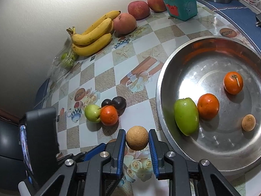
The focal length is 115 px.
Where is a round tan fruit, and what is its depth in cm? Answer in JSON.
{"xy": [137, 137], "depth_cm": 10.7}
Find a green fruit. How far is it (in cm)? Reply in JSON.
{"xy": [186, 116], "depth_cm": 14.4}
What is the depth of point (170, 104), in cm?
17.7
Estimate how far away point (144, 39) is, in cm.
26.9
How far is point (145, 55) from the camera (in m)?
0.25
